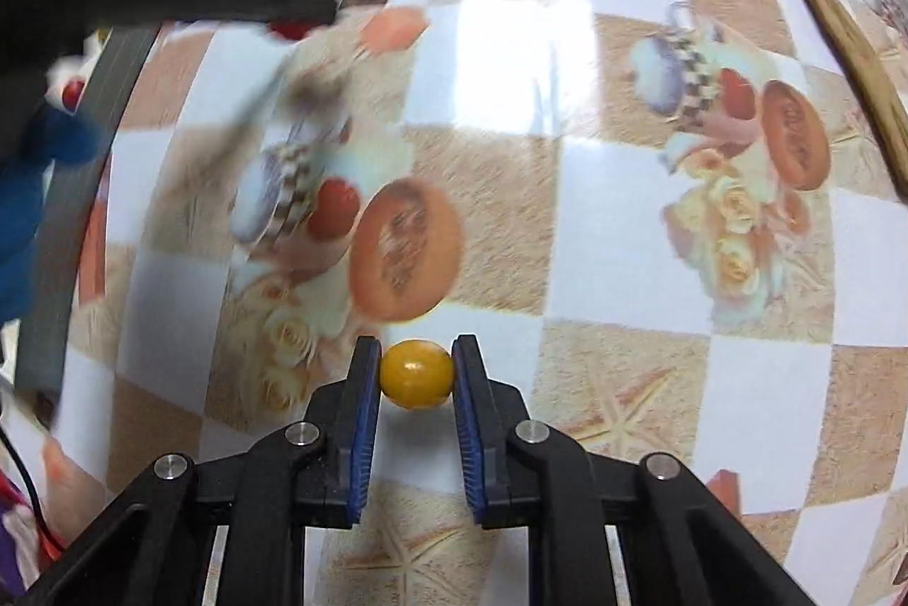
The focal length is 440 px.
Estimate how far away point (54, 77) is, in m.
0.261
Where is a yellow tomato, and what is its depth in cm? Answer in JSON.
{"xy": [418, 372], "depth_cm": 11.2}
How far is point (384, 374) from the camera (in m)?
0.115
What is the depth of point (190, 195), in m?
0.190
